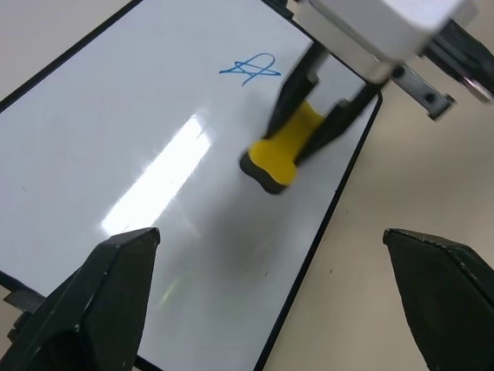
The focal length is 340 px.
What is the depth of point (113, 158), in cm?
20.4
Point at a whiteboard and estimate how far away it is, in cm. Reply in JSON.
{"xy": [130, 139], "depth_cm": 21.2}
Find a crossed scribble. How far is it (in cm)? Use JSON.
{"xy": [240, 67], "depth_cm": 26.3}
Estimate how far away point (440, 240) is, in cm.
8.4
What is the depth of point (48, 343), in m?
0.06
